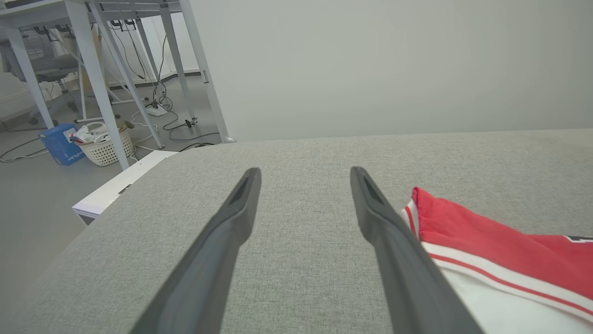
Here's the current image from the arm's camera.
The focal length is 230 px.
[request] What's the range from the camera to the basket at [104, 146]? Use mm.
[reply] approx. 1133 millimeters
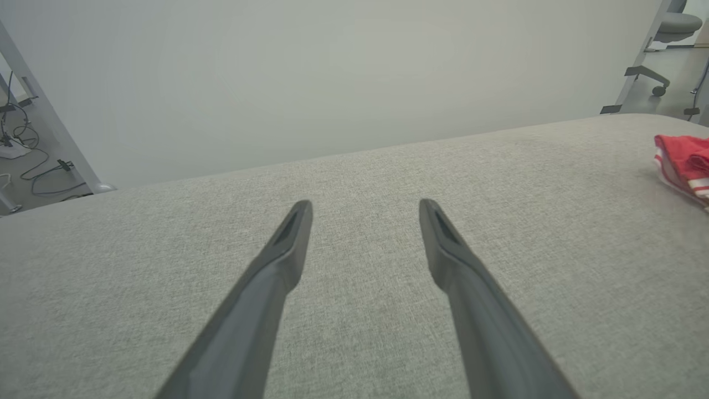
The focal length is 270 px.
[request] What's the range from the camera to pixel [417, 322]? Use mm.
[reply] approx. 147 millimeters
